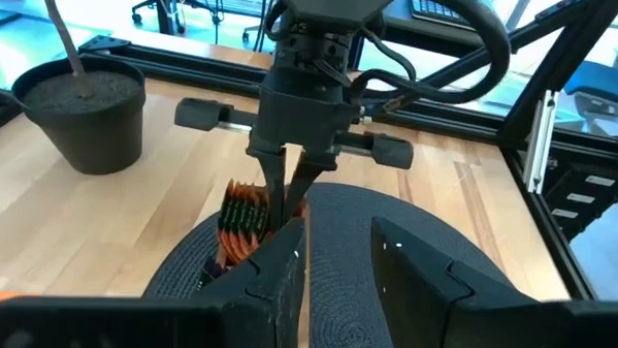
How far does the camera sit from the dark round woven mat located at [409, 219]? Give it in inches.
about 16.2 in
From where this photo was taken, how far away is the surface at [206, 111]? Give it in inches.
about 9.7 in
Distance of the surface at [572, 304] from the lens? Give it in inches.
about 1.5 in
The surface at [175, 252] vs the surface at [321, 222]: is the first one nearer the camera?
yes
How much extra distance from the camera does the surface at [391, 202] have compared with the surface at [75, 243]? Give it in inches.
about 4.2 in
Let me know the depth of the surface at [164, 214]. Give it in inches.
about 14.5 in
